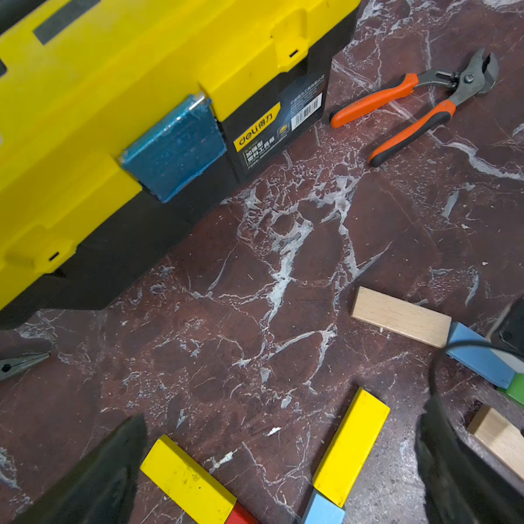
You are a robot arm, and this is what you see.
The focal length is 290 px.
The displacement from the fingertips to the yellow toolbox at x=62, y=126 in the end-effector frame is 11.5 cm to the left, 7.7 cm up and 10.6 cm forward.
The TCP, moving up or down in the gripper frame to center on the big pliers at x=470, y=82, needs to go 10.6 cm up.
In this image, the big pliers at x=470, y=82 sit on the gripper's right.
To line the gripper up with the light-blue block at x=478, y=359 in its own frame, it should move 18.5 cm to the right and 11.1 cm down.
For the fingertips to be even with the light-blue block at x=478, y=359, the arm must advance 14.1 cm.
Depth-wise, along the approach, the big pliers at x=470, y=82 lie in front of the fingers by 31.7 cm.
